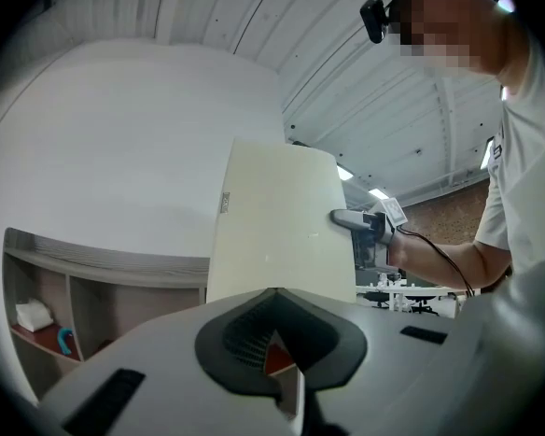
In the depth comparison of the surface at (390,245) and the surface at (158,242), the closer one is the surface at (390,245).
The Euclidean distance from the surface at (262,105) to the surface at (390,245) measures 95.9 centimeters.
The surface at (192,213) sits 41.8 centimeters from the camera.
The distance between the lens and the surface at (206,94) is 55.1 centimeters.
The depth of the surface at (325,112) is 141.7 centimeters.
